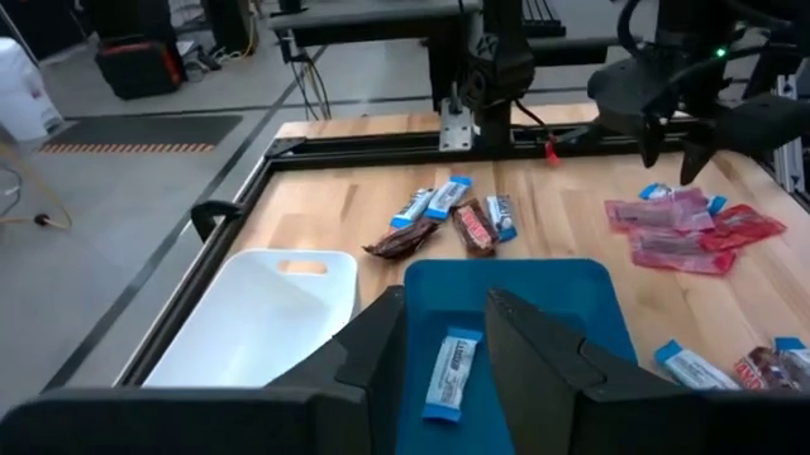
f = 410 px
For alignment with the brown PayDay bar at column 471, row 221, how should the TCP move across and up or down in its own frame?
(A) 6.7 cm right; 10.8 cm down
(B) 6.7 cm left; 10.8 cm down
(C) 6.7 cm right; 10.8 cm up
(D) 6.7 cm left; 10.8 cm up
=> A
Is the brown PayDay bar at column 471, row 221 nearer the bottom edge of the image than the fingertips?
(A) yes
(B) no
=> B
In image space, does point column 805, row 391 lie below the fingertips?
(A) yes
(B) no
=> A
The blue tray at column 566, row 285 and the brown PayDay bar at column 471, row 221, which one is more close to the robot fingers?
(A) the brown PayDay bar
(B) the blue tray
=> B
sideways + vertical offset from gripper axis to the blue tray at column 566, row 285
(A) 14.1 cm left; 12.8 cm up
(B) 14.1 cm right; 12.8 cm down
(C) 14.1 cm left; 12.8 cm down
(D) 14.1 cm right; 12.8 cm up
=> B
